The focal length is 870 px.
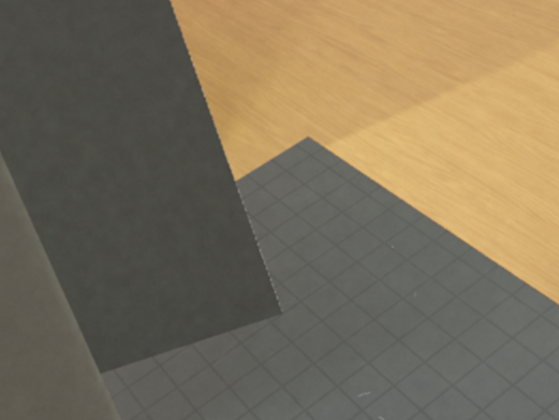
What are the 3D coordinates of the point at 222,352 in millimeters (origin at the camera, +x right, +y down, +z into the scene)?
(-56, 140, 853)

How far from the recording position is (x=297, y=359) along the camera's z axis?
0.823m

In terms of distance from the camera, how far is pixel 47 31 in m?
0.497

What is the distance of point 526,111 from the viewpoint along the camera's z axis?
2.079 metres

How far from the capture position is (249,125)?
91.07 inches

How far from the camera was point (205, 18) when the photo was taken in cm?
281.8

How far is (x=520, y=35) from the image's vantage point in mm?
2324

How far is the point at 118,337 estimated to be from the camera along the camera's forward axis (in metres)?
0.653

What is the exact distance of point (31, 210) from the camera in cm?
56.8

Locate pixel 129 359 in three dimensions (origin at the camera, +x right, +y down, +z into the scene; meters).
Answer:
(-0.115, 0.114, 0.669)

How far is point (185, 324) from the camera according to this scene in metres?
0.659
